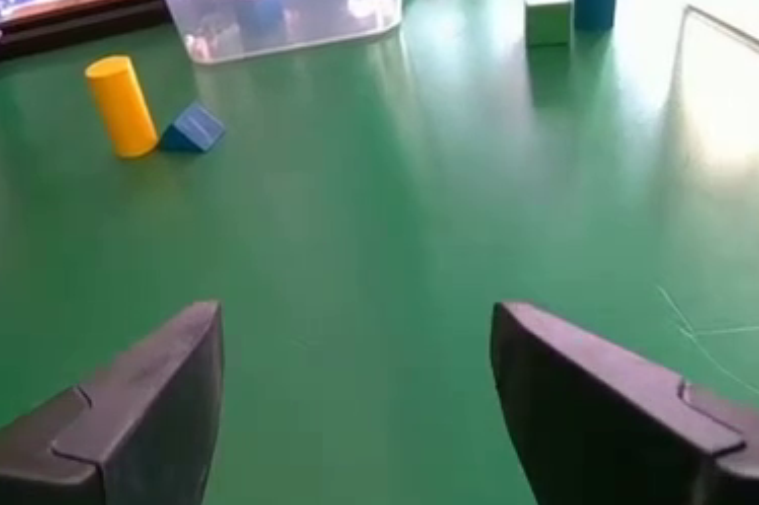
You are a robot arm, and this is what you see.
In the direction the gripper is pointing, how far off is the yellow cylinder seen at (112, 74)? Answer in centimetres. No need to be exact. 33
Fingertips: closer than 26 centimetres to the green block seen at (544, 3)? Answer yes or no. no
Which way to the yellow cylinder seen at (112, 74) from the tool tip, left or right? left
